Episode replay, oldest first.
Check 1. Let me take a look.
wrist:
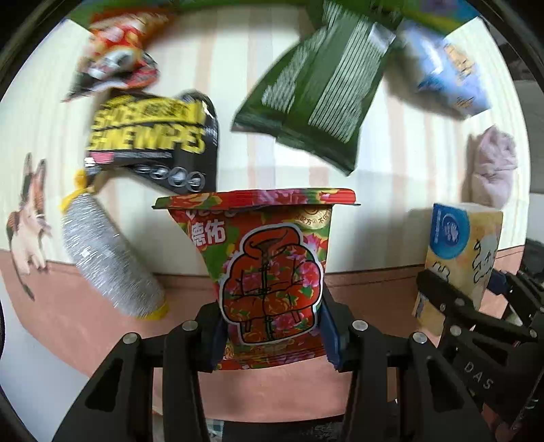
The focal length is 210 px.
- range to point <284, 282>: 8.3 cm.
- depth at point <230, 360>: 8.9 cm.
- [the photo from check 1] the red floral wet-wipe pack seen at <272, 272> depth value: 8.1 cm.
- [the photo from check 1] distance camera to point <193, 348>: 6.6 cm.
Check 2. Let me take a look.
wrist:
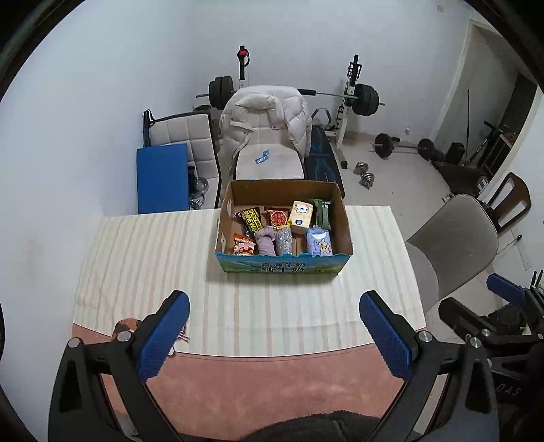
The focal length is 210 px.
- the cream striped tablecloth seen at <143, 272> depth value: 49.7 cm.
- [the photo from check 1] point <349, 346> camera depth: 6.6 cm.
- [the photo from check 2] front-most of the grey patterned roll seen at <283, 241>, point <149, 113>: The grey patterned roll seen at <283, 241>.
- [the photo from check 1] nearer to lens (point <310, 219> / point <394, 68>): Point <310, 219>.
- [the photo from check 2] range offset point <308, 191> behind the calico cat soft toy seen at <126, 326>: 24.8 cm.
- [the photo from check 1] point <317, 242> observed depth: 8.2 cm.
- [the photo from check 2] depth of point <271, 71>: 146.8 cm.
